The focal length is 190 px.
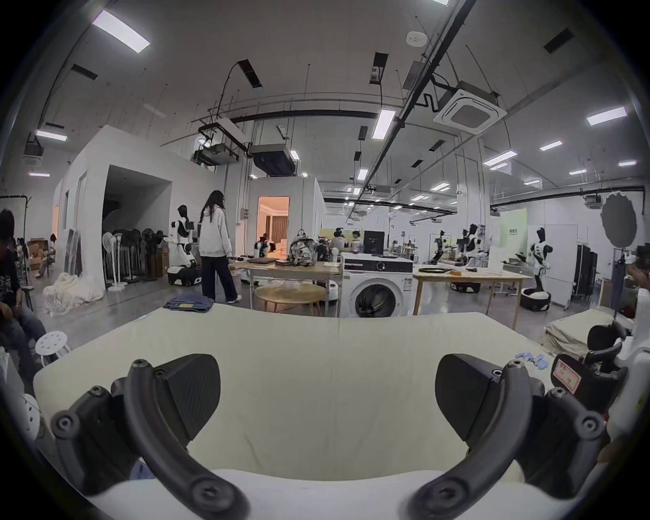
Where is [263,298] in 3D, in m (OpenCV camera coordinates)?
(-0.567, 0.346, 1.695)

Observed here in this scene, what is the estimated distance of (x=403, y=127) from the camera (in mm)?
3442

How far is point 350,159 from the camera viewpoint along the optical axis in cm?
825.9

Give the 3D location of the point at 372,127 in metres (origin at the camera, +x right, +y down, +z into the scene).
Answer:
(1.745, -4.921, 5.916)

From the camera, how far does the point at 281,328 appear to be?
0.853 meters

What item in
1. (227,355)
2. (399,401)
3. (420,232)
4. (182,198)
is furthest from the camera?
(420,232)

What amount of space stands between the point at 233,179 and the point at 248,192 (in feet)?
2.681

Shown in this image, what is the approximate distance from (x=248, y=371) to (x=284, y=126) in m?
7.829

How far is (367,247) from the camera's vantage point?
8.057 metres

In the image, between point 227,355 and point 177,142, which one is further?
point 177,142

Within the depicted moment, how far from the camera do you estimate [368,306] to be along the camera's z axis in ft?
5.170

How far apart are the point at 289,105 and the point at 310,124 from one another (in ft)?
5.667

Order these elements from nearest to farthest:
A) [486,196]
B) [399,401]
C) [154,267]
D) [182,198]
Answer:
[399,401], [154,267], [182,198], [486,196]

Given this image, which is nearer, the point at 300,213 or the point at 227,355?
the point at 227,355

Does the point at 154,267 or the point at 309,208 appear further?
the point at 309,208

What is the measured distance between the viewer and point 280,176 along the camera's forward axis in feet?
20.426

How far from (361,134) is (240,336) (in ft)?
26.318

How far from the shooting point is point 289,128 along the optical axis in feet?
20.320

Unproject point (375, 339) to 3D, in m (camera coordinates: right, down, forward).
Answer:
(0.220, 0.347, 0.783)

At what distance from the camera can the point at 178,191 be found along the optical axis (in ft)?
12.602

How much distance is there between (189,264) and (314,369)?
3623 mm

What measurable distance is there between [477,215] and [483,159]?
7.363ft

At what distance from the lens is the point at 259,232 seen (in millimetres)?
6682
